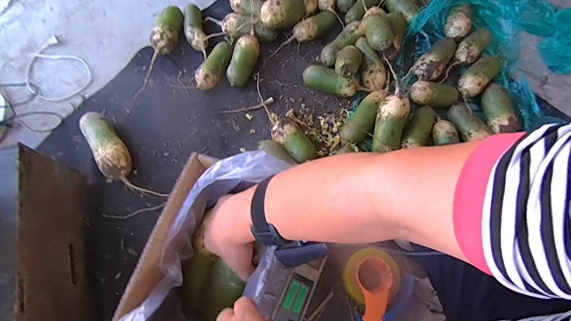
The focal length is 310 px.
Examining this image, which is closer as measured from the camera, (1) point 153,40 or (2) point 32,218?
(2) point 32,218

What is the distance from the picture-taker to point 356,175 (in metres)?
0.24

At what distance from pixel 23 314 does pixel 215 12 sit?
0.92 metres

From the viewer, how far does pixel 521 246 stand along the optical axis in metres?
0.17

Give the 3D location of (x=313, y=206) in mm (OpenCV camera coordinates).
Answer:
(24, 39, 266)

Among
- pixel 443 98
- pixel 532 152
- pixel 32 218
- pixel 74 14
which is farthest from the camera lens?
pixel 74 14

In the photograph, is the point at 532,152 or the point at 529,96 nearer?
the point at 532,152

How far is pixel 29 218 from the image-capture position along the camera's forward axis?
61.1cm

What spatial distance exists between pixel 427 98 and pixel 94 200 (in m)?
0.90

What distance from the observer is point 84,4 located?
1.02m

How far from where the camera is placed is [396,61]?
92.3 centimetres

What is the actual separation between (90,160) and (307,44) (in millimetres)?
693

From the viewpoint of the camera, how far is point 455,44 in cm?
89.0

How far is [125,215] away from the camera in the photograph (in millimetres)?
784

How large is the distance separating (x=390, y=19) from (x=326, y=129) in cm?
35.9

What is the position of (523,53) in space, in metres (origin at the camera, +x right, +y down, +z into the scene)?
(0.698, -0.315, 0.914)

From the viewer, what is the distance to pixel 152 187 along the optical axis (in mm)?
796

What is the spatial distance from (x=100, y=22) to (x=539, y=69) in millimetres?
1344

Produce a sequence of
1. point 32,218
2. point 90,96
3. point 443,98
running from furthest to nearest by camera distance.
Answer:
1. point 90,96
2. point 443,98
3. point 32,218

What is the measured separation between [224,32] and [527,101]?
871 millimetres

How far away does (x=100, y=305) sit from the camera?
0.73 m

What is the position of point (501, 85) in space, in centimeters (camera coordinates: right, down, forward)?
(58.8, -20.4, 85.2)

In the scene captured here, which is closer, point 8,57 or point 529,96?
point 529,96
